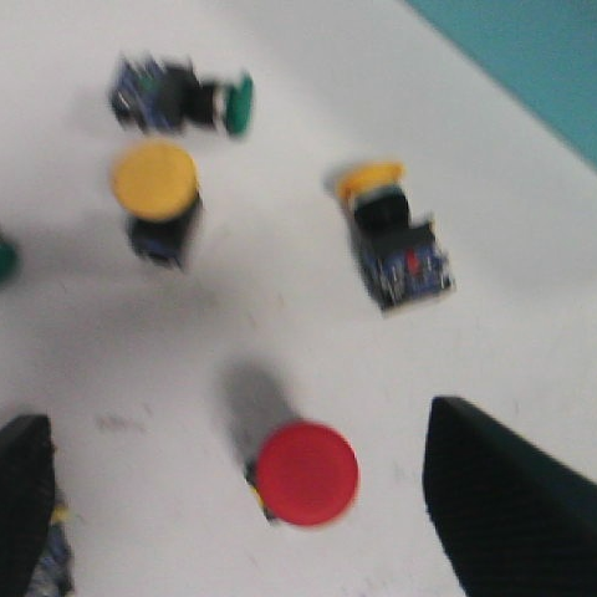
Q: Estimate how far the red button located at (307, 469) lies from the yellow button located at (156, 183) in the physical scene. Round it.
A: 5 in
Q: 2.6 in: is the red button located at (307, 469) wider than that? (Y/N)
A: N
